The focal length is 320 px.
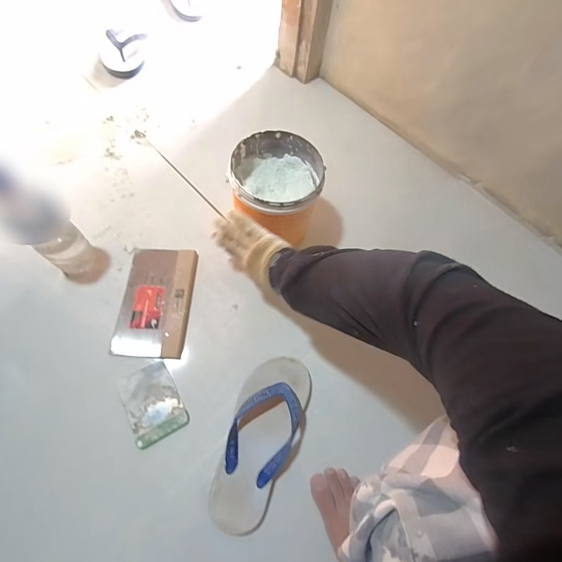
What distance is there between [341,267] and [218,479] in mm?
361

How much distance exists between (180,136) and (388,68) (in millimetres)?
495

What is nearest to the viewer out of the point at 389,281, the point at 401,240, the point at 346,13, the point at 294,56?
the point at 389,281

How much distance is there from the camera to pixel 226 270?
0.598 m

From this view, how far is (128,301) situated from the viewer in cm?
56.3

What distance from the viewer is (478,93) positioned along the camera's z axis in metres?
0.625

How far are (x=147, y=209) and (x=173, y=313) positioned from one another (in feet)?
0.748

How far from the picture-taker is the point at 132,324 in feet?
1.790

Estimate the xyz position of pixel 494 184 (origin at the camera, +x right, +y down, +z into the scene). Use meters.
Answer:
(0.473, -0.214, 0.705)

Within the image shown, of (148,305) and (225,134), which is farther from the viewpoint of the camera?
(225,134)

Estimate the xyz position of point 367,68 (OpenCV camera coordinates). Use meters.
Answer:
(0.202, -0.497, 0.744)

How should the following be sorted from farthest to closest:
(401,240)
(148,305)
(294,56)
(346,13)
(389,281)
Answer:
(294,56)
(346,13)
(401,240)
(148,305)
(389,281)

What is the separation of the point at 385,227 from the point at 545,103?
0.341 m

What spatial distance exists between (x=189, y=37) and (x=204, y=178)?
489 mm

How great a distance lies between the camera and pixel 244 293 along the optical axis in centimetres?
58.9

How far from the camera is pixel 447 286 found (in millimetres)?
238

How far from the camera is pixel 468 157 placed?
2.325 feet

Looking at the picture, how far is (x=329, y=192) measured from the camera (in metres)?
0.725

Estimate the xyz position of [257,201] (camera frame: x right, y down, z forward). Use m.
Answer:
(-0.034, -0.117, 0.467)

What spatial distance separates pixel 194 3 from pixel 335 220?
2.523 ft

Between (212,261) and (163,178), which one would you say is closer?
(212,261)

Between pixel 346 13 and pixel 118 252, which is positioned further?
pixel 346 13

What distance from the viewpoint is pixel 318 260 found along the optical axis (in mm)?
376
